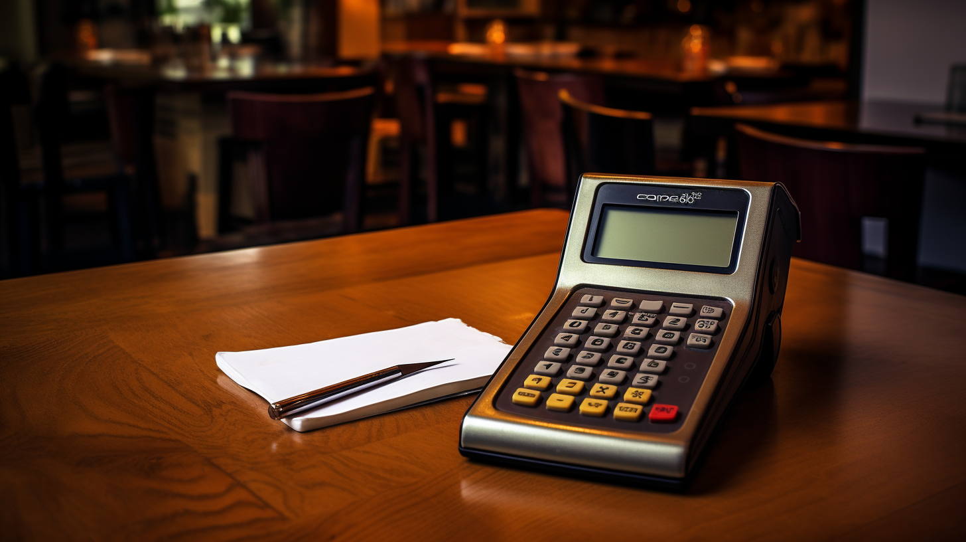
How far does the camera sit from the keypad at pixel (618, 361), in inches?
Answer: 25.4 in.
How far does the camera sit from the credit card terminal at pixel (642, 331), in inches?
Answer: 26.4 in.
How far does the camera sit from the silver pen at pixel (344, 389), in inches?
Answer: 26.2 in.
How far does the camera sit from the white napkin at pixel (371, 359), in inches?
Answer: 28.4 in.
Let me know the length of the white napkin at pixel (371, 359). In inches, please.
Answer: 5.8 in.
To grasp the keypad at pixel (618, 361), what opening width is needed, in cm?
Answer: 6.8 cm.
